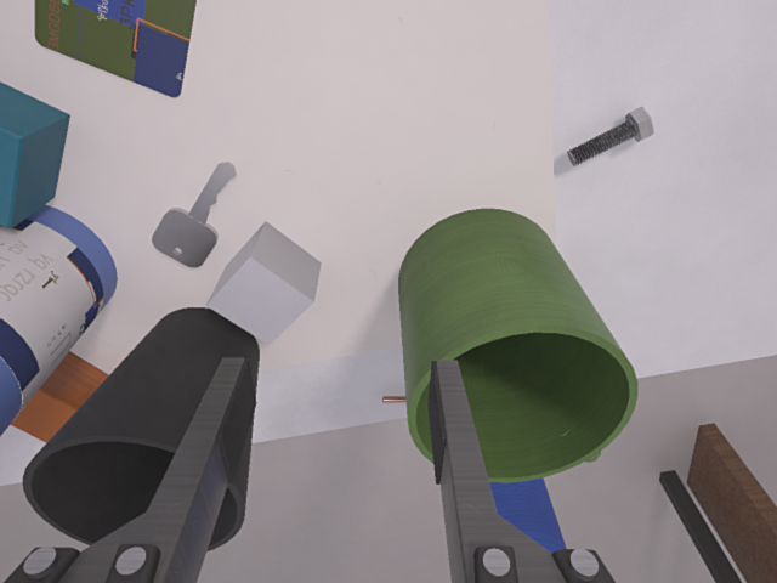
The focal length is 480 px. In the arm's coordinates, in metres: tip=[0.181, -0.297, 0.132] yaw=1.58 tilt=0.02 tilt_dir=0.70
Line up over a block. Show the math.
Block: pixel (266, 284)
Where the gripper would land: (355, 212)
Error right in the image ≈ -0.037 m
Error up in the image ≈ -0.019 m
Image right, in the arm's axes = (cos(yaw), sin(yaw)) = (cos(1.58), sin(1.58)) = (-0.009, 1.000)
Image up, in the arm's axes = (-sin(yaw), cos(yaw)) = (-1.000, -0.009)
Move = error right × image right + error up × image up = -0.037 × (-0.009, 1.000) + (-0.019) × (-1.000, -0.009) = (0.019, -0.037) m
Goal = tip + move = (0.181, -0.297) + (0.019, -0.037) = (0.200, -0.334) m
Distance to move = √(0.019² + (-0.037)²) = 0.042 m
Lined up before moving (within 0.02 m)? 0.042 ≥ 0.02, so no
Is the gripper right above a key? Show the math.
Key: pixel (193, 224)
Where the gripper would land: (355, 212)
Error right in the image ≈ -0.075 m
Error up in the image ≈ -0.005 m
Image right, in the arm's axes = (cos(yaw), sin(yaw)) = (cos(1.58), sin(1.58)) = (-0.009, 1.000)
Image up, in the arm's axes = (-sin(yaw), cos(yaw)) = (-1.000, -0.009)
Move = error right × image right + error up × image up = -0.075 × (-0.009, 1.000) + (-0.005) × (-1.000, -0.009) = (0.006, -0.075) m
Goal = tip + move = (0.181, -0.297) + (0.006, -0.075) = (0.187, -0.372) m
Distance to move = √(0.006² + (-0.075)²) = 0.075 m
Lined up (within 0.02 m)? 0.075 ≥ 0.02, so no
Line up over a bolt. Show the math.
Bolt: pixel (613, 136)
Where the gripper would land: (355, 212)
Error right in the image ≈ 0.109 m
Error up in the image ≈ 0.040 m
Image right, in the arm's axes = (cos(yaw), sin(yaw)) = (cos(1.58), sin(1.58)) = (-0.009, 1.000)
Image up, in the arm's axes = (-sin(yaw), cos(yaw)) = (-1.000, -0.009)
Move = error right × image right + error up × image up = 0.109 × (-0.009, 1.000) + 0.040 × (-1.000, -0.009) = (-0.041, 0.109) m
Goal = tip + move = (0.181, -0.297) + (-0.041, 0.109) = (0.140, -0.188) m
Distance to move = √((-0.041)² + 0.109²) = 0.116 m
Lined up before moving (within 0.02 m)? 0.116 ≥ 0.02, so no
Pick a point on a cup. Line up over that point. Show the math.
Cup: pixel (142, 414)
Where the gripper would land: (355, 212)
Error right in the image ≈ -0.077 m
Error up in the image ≈ -0.045 m
Image right, in the arm's axes = (cos(yaw), sin(yaw)) = (cos(1.58), sin(1.58)) = (-0.009, 1.000)
Image up, in the arm's axes = (-sin(yaw), cos(yaw)) = (-1.000, -0.009)
Move = error right × image right + error up × image up = -0.077 × (-0.009, 1.000) + (-0.045) × (-1.000, -0.009) = (0.046, -0.077) m
Goal = tip + move = (0.181, -0.297) + (0.046, -0.077) = (0.227, -0.374) m
Distance to move = √(0.046² + (-0.077)²) = 0.090 m
Lined up before moving (within 0.02 m)? 0.090 ≥ 0.02, so no
